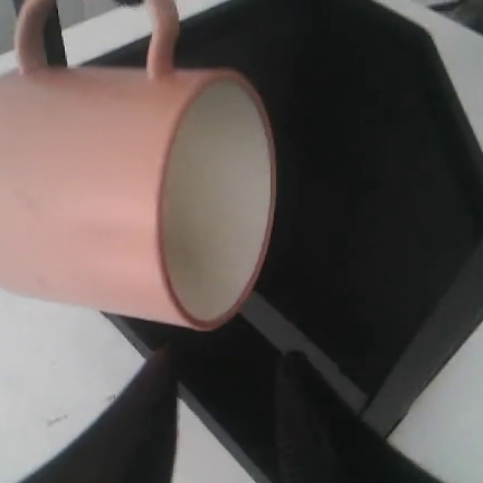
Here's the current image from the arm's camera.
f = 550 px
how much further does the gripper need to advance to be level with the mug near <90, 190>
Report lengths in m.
0.054 m
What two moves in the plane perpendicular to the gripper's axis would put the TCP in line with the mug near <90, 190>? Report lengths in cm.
left: 3.9 cm; up: 3.0 cm
